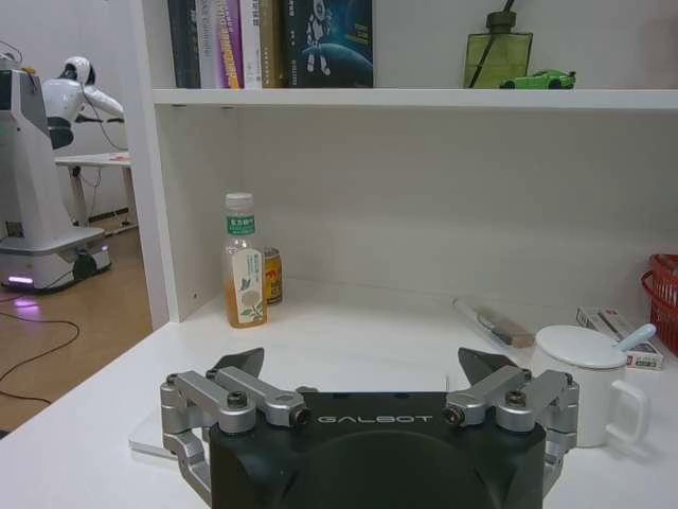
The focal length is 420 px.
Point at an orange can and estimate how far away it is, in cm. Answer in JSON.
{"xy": [277, 262], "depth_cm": 70.4}
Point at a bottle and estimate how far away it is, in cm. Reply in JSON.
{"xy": [244, 260], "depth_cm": 60.8}
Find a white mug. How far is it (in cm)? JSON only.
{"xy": [583, 352], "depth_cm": 40.9}
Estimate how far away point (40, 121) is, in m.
2.42
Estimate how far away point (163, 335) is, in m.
0.61
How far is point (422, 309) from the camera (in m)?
0.72
